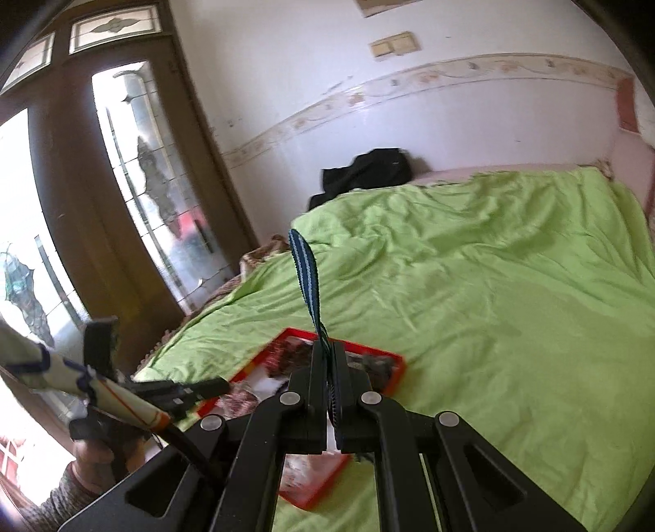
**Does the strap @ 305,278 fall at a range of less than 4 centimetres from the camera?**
no

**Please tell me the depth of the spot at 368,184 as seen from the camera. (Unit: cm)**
76.7

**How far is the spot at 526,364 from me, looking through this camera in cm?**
26.6

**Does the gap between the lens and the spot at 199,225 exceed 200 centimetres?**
no

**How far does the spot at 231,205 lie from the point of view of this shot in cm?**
128.0

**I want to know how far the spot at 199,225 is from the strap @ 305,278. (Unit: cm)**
125.5

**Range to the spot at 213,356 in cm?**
52.6

